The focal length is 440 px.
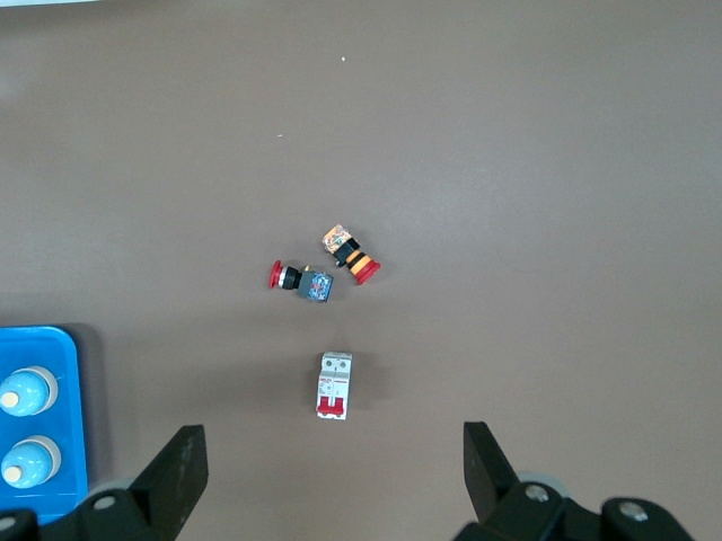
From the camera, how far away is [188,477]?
13.4 centimetres

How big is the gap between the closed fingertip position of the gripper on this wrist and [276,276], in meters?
0.402

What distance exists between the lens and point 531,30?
21.80 inches

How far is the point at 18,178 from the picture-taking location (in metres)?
0.579

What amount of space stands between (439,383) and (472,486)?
457mm

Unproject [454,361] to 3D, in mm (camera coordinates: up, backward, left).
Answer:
(-118, -580, -120)

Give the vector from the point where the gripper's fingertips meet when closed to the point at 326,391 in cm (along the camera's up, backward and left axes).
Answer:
(-8.2, -35.5, 3.3)

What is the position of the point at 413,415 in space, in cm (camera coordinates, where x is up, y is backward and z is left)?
(-19.2, -58.5, -6.7)

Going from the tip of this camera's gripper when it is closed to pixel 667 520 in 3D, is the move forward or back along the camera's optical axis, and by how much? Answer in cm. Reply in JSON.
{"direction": "back", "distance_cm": 7.1}

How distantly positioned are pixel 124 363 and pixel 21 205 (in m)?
0.252

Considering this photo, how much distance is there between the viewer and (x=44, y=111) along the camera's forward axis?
1.880ft

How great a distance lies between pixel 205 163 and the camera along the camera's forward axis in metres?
0.572

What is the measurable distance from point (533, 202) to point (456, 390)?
10.54 inches

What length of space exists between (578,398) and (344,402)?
31.5cm

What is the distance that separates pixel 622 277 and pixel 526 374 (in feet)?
0.586

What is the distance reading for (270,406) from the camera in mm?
588

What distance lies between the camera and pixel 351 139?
1.858ft

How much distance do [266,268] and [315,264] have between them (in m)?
0.065

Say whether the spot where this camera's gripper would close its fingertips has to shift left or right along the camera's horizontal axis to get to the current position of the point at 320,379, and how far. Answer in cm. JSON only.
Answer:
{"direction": "left", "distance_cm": 4.0}

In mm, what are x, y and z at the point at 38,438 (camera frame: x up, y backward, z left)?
(-225, -584, 438)

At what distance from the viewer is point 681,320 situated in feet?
1.869

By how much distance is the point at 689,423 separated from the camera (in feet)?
1.892
